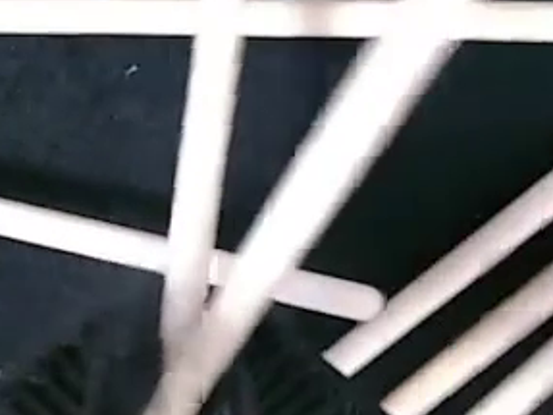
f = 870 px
Please report the distance between the lens and the spot at pixel <282, 114>.
Options: 14.6 cm | 32.9 cm | 21.9 cm
-> 14.6 cm
How far is the spot at pixel <282, 114> to the spot at pixel <353, 334>?
Options: 8.3 cm | 4.2 cm
-> 4.2 cm
Depth to the spot at pixel <519, 211>, please.
Options: 20.9 cm | 14.8 cm
-> 14.8 cm
